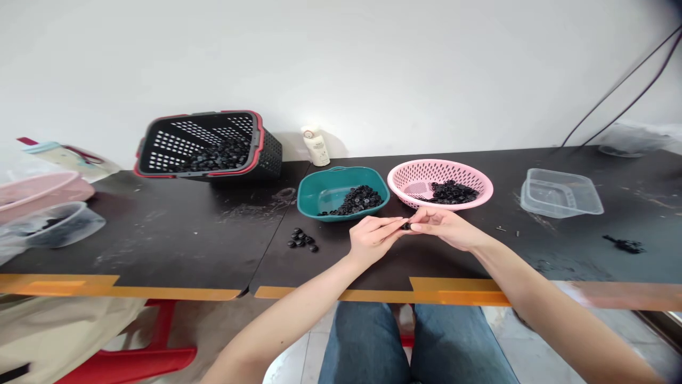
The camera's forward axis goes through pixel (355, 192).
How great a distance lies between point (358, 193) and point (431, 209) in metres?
0.23

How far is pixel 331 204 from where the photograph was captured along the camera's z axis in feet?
1.56

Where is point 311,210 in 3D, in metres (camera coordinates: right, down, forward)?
(-0.111, 0.061, 0.424)

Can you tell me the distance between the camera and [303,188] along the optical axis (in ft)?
1.45

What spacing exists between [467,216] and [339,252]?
0.33 metres

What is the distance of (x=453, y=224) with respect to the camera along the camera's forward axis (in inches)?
10.56

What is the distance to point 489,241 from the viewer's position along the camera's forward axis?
0.26m

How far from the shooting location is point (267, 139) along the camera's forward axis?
522 mm

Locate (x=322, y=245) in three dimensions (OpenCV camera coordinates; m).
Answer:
(-0.076, 0.164, 0.390)

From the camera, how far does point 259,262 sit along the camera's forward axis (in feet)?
1.19

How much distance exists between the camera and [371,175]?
0.47m

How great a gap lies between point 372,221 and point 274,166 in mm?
449

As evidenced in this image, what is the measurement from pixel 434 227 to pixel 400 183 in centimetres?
27.3

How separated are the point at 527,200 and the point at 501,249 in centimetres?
27.1

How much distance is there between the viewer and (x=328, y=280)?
27.4cm

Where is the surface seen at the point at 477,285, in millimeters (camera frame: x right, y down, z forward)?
(213, 216, 295)

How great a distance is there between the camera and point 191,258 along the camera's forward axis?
0.38 metres
